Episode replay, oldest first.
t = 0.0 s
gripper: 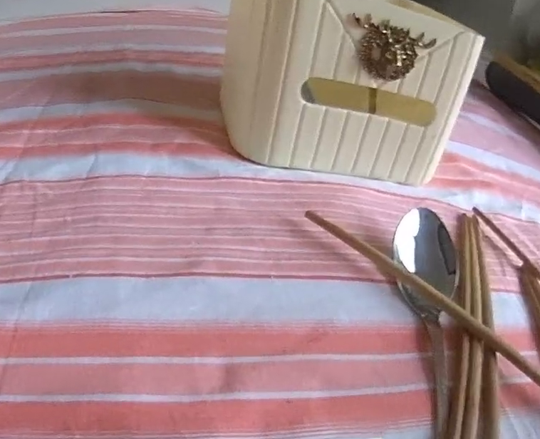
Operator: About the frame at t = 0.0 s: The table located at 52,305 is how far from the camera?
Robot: About 0.167 m.
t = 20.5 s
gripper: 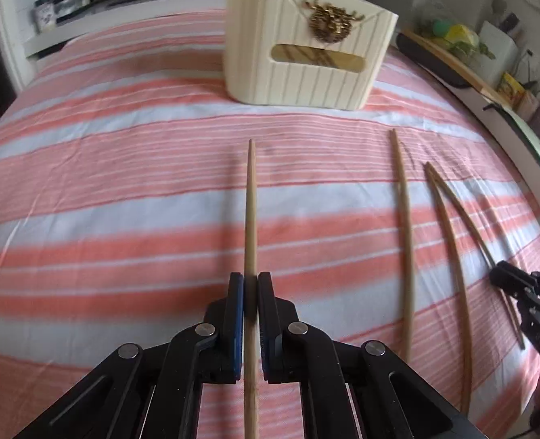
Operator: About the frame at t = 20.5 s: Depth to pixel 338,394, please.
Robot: About 0.048 m.
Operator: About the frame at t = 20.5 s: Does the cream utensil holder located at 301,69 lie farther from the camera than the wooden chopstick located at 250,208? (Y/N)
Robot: Y.
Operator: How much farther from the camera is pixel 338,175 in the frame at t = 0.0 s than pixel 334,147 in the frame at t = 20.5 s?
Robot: 0.096 m.
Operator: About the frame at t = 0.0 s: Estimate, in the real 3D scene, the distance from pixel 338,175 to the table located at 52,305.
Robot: About 0.205 m.
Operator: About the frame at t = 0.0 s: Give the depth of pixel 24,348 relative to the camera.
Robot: About 0.147 m.
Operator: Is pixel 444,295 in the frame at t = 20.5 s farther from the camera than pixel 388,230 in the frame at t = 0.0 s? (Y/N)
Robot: N.
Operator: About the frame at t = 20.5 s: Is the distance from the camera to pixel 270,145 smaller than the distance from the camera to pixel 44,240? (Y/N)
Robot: N.
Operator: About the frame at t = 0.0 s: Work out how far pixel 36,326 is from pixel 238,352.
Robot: About 0.084 m.
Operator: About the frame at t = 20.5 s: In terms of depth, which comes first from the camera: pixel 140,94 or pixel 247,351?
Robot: Pixel 247,351.
